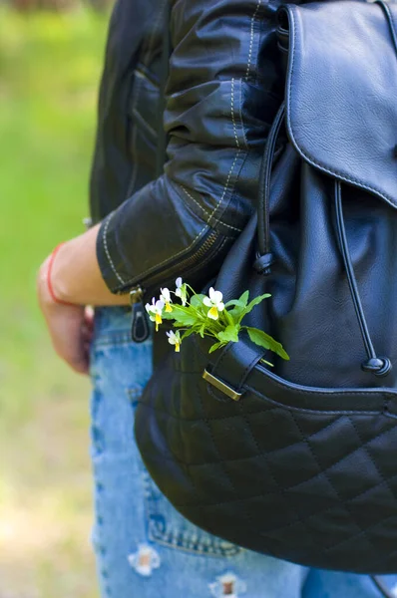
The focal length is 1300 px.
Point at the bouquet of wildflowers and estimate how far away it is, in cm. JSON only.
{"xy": [208, 317], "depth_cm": 111.9}
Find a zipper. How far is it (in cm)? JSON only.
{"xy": [160, 279], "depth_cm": 123.2}
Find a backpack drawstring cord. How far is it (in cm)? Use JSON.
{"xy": [369, 348], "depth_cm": 111.2}
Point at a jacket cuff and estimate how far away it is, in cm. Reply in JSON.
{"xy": [111, 257], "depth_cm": 125.4}
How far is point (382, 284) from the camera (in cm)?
113.1
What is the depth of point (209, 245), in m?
1.190
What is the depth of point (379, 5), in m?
1.204
